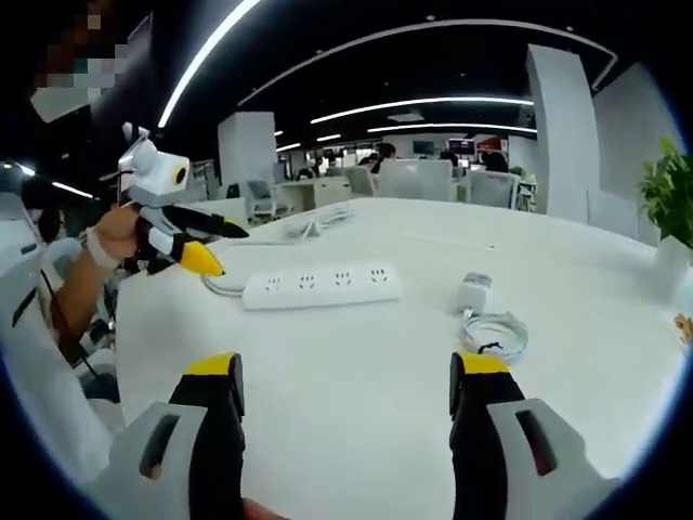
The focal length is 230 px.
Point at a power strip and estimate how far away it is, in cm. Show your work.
Location: (342, 284)
Edge pixels: (243, 292), (399, 279)
Span in the image = sqrt((399 - 243)**2 + (292 - 279)**2) = 157 px
True span ~ 20.2 cm
Depth = focal length * true span / span in the image = 230 * 20.2 / 157 = 29.6 cm
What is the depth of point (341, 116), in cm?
463.0
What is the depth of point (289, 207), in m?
3.491
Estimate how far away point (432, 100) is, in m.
3.600
